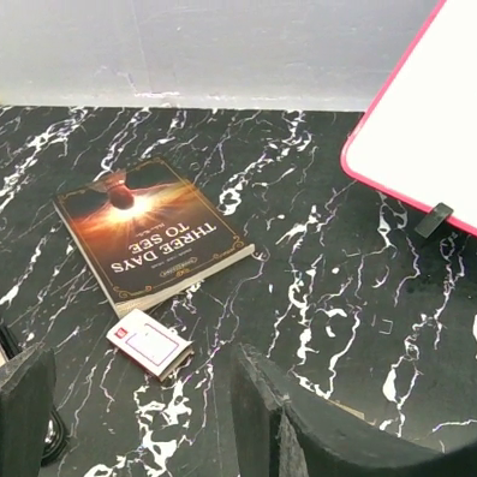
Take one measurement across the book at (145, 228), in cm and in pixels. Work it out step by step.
Actual size ≈ 14.5 cm
Endpoints: (86, 260), (205, 197)
Size in the image = √((205 − 86)² + (260 − 197)²) = 135 px
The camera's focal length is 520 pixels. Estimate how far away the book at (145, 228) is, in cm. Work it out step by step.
Distance = focal length × actual size / size in the image = 520 × 14.5 / 135 = 55.9 cm
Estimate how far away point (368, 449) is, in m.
0.071
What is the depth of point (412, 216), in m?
0.483
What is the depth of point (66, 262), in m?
0.553
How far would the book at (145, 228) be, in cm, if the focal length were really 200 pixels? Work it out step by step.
Distance = focal length × actual size / size in the image = 200 × 14.5 / 135 = 21.5 cm
